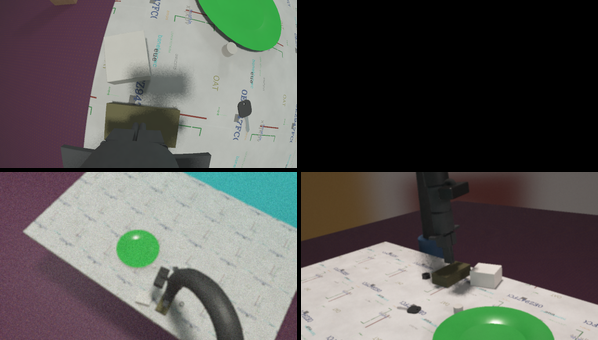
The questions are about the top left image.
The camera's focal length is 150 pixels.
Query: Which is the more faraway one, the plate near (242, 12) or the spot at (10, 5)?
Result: the spot at (10, 5)
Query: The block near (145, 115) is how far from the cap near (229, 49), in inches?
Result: 5.8 in
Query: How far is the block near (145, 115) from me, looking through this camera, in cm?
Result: 17.0 cm
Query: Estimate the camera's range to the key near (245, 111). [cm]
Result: 18.9 cm
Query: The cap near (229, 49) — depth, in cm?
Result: 18.3 cm
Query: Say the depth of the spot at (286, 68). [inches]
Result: 7.7 in
